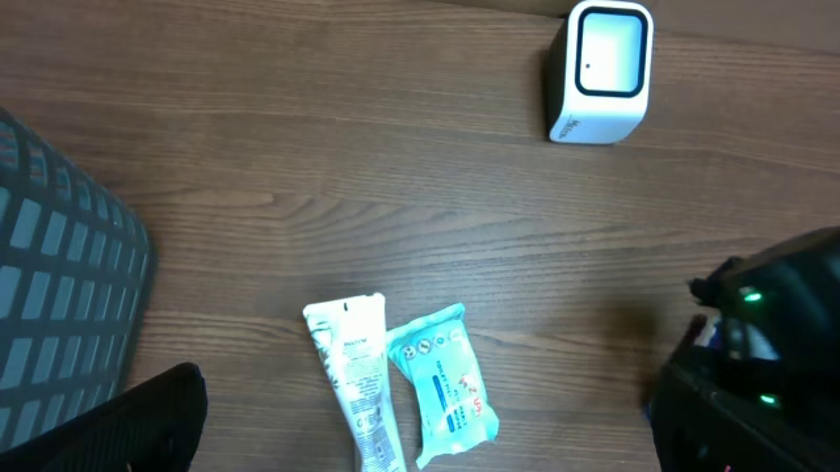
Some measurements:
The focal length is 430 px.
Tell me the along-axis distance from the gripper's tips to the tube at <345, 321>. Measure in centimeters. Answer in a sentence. The forward distance from the fingertips along the gripper's axis to the tube at <345, 321> is 24.0 centimeters.
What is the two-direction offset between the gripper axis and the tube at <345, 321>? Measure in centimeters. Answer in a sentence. In the gripper's frame, pointing the fingers straight at the tube at <345, 321> calls for a shift of 6.9 centimeters to the left and 16.5 centimeters down.
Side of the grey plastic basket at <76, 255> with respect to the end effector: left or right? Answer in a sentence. With the gripper as reference, the grey plastic basket at <76, 255> sits to the left.
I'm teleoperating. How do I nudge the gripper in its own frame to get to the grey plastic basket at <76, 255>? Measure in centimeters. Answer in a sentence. The TCP reaches the grey plastic basket at <76, 255> after a tool-frame translation of 21.8 centimeters to the left, 5.5 centimeters down and 16.3 centimeters forward.
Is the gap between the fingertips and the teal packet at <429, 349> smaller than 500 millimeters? yes
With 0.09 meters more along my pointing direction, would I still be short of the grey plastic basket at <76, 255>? yes
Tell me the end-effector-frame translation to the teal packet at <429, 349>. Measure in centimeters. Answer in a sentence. Using the gripper's own axes, the move from the fingertips to the teal packet at <429, 349> is 0.7 centimeters to the right, 19.1 centimeters down and 23.3 centimeters forward.
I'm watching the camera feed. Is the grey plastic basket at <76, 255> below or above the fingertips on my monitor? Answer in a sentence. The grey plastic basket at <76, 255> appears above the fingertips in the picture.
